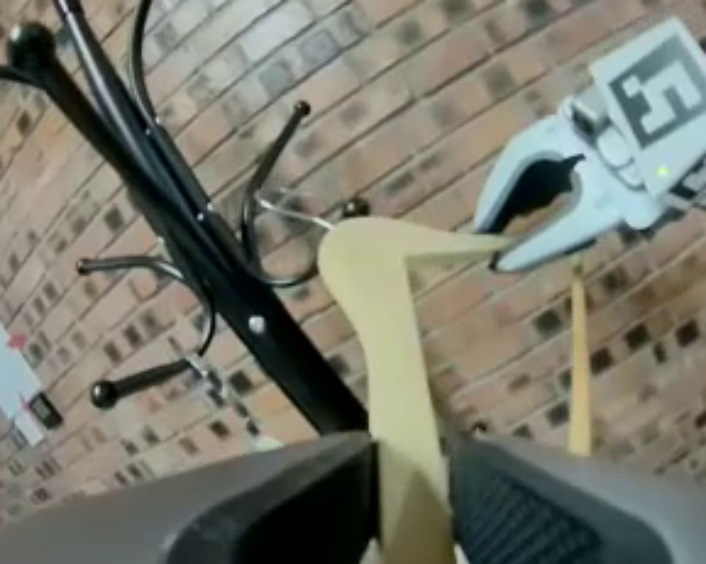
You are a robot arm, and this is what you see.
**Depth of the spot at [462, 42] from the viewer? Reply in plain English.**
The spot at [462, 42] appears at a camera distance of 430 mm.

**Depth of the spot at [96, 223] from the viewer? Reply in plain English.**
The spot at [96, 223] appears at a camera distance of 603 mm.

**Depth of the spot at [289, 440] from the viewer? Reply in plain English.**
The spot at [289, 440] appears at a camera distance of 672 mm.

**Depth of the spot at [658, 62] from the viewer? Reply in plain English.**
The spot at [658, 62] appears at a camera distance of 138 mm.

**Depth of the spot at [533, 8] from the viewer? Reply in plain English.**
The spot at [533, 8] appears at a camera distance of 396 mm.

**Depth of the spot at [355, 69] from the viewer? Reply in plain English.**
The spot at [355, 69] appears at a camera distance of 465 mm.

